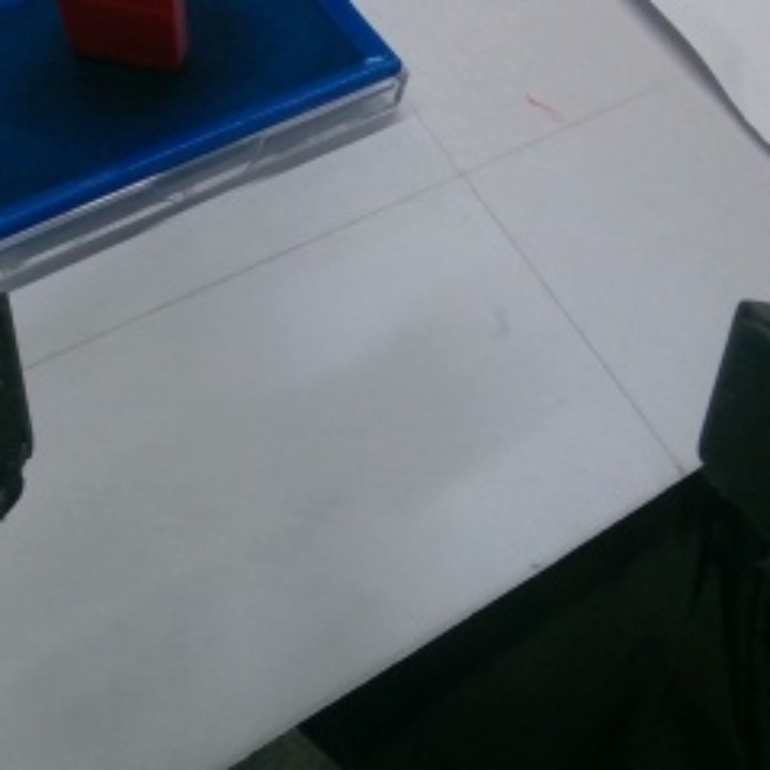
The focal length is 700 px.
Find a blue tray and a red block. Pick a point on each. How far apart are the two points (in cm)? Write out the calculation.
Blue tray: at (46, 126), depth ~ 18.9 cm
Red block: at (126, 40), depth ~ 19.2 cm
Gap in the image plane ~ 3.3 cm
Depth gap = 19.2 - 18.9 = 0.3 cm
Straight-line distance = sqrt(gap in the image plane**2 + depth gap**2) = sqrt(3.3**2 + 0.3**2) = 3.3 cm
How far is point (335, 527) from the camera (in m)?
0.169
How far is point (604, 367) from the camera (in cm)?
19.2
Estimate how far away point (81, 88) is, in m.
0.195
